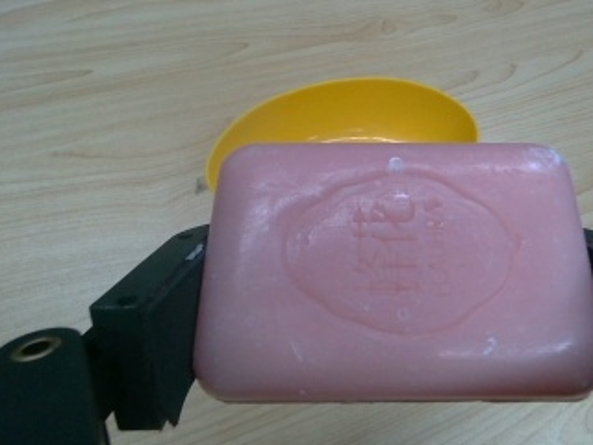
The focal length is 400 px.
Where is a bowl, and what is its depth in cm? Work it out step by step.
Pixel: (347, 115)
Endpoints: (213, 147), (457, 100)
Size in the image = sqrt((457 - 213)^2 + (147 - 100)^2) = 248 px
Physical size ≈ 11.9 cm
Depth = focal length * physical size / size in the image = 400 * 11.9 / 248 = 19.2 cm
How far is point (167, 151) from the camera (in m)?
0.231
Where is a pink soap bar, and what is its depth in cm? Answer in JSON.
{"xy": [401, 279], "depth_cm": 7.6}
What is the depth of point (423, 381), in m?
0.070
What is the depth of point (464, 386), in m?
0.071
